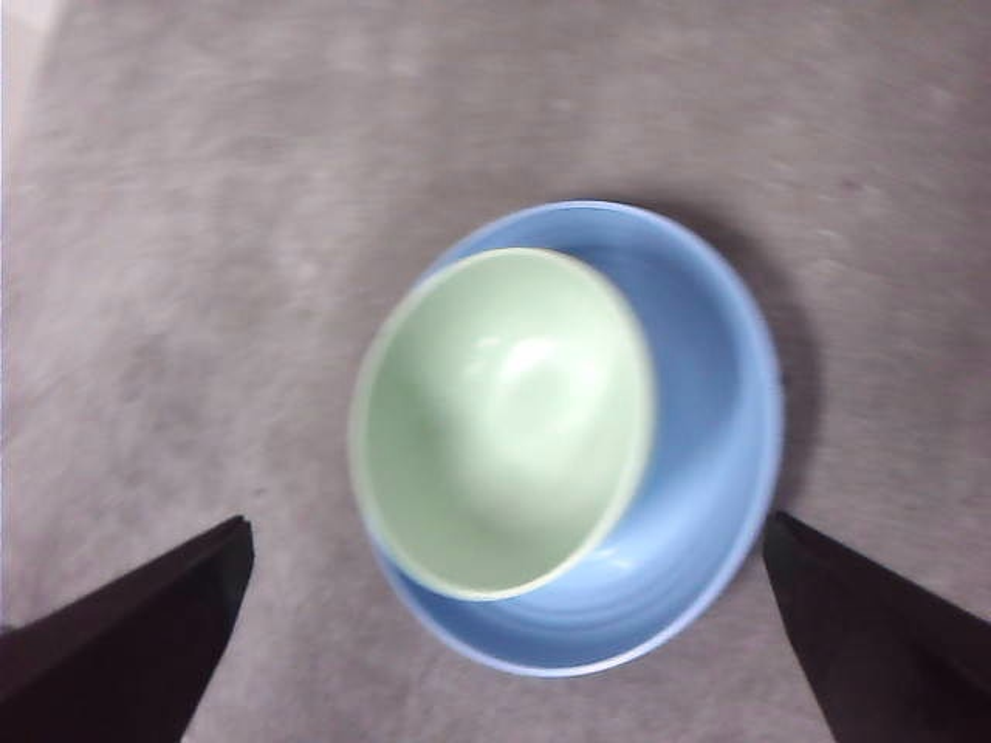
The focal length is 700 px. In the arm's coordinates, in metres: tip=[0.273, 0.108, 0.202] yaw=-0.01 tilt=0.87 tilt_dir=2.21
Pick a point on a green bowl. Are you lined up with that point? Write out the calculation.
Green bowl: pixel (496, 418)
Spot straight below the gripper: (783, 561)
Error right in the image ≈ -0.123 m
Error up in the image ≈ 0.065 m
Image right, in the arm's axes = (cos(yaw), sin(yaw)) = (cos(-0.01), sin(-0.01)) = (1.000, -0.010)
Image up, in the arm's axes = (-sin(yaw), cos(yaw)) = (0.010, 1.000)
Move = error right · image right + error up · image up = -0.123 · (1.000, -0.010) + 0.065 · (0.010, 1.000) = (-0.122, 0.066) m
Goal = tip + move = (0.273, 0.108) + (-0.122, 0.066) = (0.151, 0.174) m
Length of the move = √((-0.122)² + 0.066²) = 0.139 m
Lined up (within 0.02 m)? 0.139 ≥ 0.02, so no
